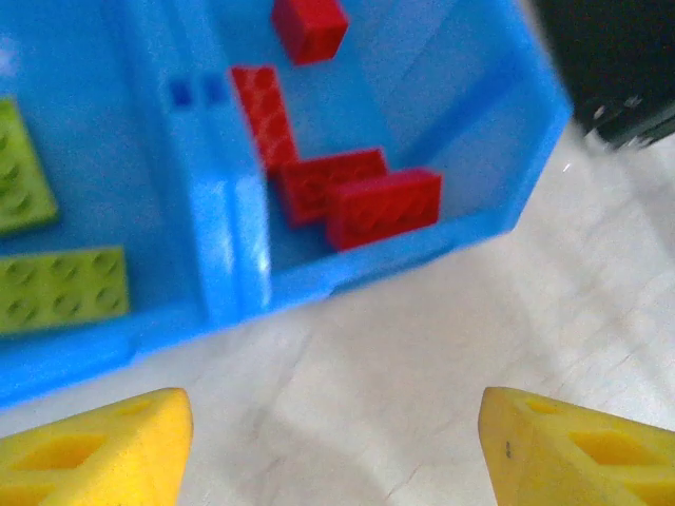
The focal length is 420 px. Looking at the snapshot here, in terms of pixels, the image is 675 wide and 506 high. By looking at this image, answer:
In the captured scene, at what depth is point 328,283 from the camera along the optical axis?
0.588 feet

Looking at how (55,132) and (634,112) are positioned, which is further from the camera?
(634,112)

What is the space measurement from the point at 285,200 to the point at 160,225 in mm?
66

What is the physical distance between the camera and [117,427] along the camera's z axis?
71 millimetres

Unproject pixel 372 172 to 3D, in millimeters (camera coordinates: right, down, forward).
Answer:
(24, -47, 239)

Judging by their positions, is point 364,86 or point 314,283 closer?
point 314,283

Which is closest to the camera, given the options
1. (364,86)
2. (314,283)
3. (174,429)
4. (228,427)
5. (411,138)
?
(174,429)

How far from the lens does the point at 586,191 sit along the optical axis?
0.33 metres

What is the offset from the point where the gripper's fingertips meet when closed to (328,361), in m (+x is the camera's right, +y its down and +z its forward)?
(-0.002, 0.024, 0.136)

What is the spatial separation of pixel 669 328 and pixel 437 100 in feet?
0.87

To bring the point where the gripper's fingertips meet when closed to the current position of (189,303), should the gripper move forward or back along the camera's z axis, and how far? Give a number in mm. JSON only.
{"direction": "forward", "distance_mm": 65}

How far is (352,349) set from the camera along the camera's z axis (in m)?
0.23

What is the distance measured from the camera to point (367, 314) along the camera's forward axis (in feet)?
0.80

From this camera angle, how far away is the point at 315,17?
0.25m

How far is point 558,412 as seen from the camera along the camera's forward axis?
0.248 feet

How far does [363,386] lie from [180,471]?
0.15 m

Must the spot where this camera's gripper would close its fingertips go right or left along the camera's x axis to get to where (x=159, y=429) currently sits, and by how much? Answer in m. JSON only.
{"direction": "left", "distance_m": 0.033}

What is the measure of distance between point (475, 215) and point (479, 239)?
13 millimetres

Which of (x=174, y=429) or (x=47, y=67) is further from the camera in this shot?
(x=47, y=67)

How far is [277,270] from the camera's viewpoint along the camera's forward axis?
0.23 metres

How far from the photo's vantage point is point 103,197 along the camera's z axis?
209 millimetres

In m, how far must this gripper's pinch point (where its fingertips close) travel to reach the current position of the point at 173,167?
0.09

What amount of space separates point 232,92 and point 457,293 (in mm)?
194

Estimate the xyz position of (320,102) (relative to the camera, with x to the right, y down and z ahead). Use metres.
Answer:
(-0.007, -0.099, 0.270)

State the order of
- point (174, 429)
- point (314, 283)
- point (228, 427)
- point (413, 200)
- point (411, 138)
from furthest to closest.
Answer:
point (411, 138) → point (413, 200) → point (228, 427) → point (314, 283) → point (174, 429)

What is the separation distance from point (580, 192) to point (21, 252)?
37.5 centimetres

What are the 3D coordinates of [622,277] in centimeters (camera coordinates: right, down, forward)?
(22.7, 1.8, 31.9)
